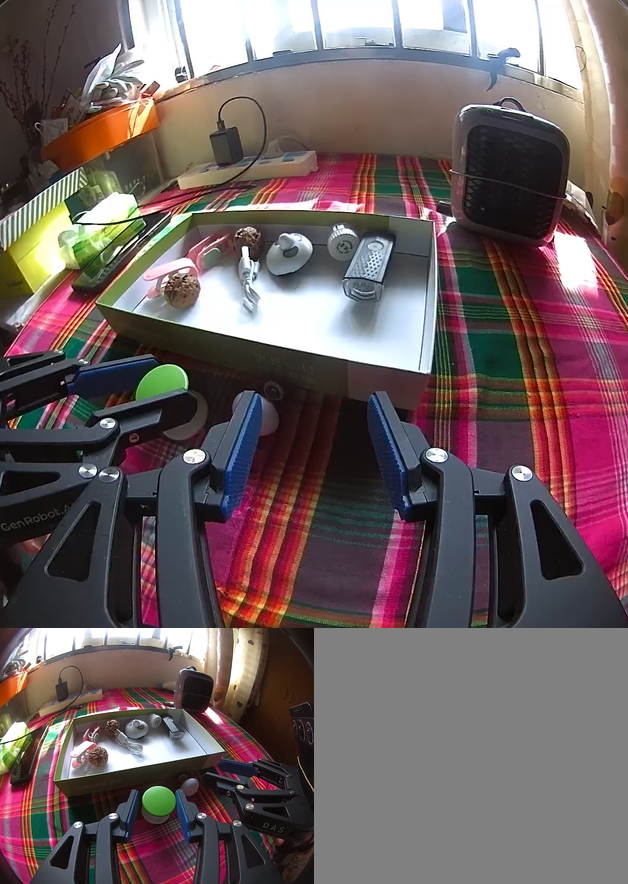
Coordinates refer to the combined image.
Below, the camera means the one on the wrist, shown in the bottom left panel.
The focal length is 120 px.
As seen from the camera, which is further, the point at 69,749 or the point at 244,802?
the point at 69,749

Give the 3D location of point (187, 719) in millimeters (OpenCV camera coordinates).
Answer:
(67, -92, 249)

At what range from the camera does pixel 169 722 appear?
226 millimetres

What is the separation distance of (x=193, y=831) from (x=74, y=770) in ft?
0.551

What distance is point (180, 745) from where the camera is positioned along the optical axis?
0.218 m

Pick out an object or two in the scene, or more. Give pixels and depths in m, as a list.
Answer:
- plaid tablecloth (157, 854): 0.098 m
- open cardboard box (137, 774): 0.133 m

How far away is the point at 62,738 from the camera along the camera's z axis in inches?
7.49

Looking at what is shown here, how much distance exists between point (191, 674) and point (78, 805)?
361 mm

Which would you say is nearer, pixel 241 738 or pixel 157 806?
pixel 157 806

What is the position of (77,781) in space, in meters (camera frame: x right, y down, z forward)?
(-0.084, 0.021, 0.106)

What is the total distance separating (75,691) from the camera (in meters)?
0.356

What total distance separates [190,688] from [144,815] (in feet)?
1.038

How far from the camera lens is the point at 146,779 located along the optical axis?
5.80 inches

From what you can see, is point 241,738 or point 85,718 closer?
point 85,718

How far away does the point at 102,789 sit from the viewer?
5.16 inches

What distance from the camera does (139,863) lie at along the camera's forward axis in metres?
0.089

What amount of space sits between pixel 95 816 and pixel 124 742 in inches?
4.76

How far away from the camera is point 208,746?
0.677ft
